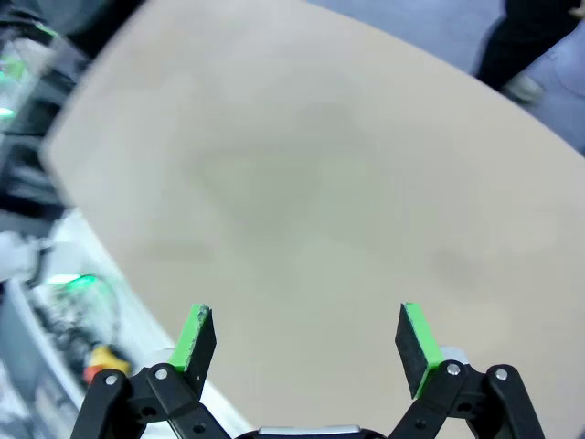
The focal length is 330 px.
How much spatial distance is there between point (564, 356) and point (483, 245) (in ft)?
0.637

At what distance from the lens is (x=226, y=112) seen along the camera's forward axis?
510mm

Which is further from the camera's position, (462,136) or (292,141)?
(292,141)

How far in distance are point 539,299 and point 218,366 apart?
1.457 feet

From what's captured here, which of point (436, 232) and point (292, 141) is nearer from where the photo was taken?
point (436, 232)

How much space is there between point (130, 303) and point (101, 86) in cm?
51.6

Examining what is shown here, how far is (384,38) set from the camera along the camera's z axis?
0.454 meters

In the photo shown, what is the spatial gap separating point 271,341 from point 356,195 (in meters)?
0.224

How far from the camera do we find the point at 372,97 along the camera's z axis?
0.441 m

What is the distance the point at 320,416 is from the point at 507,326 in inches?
10.44

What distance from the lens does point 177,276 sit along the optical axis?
485mm

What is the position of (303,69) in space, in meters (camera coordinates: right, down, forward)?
(0.015, -0.245, 0.482)

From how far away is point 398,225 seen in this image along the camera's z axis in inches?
15.76

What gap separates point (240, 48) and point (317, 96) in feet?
0.621

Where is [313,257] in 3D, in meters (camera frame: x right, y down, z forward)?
(0.026, 0.041, 0.426)

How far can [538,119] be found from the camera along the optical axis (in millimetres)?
1147

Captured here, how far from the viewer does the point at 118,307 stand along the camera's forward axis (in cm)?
69.1

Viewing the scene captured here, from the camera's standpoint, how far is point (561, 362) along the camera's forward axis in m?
0.296

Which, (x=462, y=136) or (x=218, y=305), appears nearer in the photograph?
(x=462, y=136)

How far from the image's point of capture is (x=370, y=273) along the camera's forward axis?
40.0 centimetres

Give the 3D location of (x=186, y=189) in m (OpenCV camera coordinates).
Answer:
(-0.172, -0.057, 0.507)
